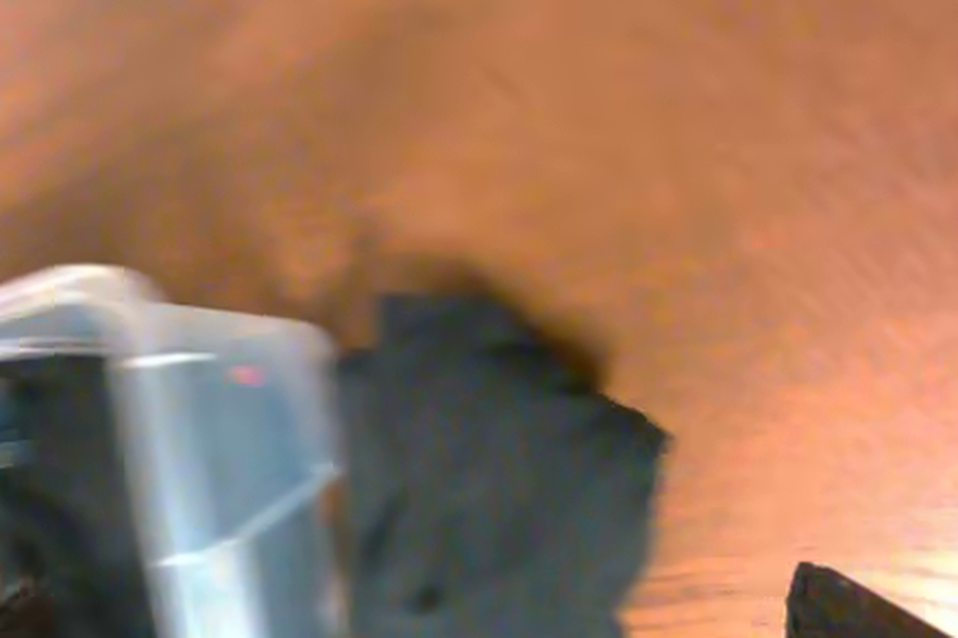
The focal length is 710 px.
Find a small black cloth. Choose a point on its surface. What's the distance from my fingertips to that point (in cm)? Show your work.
Where the fingertips would meet: pixel (395, 618), depth ≈ 9.5 cm
Small black cloth: pixel (501, 460), depth ≈ 24.0 cm
Ahead = object depth − fingertip depth = 24.0 − 9.5 = 14.5 cm
Right of the fingertips ≈ 3.6 cm
Down from the fingertips ≈ 0.0 cm
Total distance = √(ahead² + right² + down²) = √(14.5² + 3.6² + 0.0²) = 14.9 cm
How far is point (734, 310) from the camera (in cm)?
25.9
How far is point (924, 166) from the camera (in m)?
0.232
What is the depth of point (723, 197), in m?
0.257
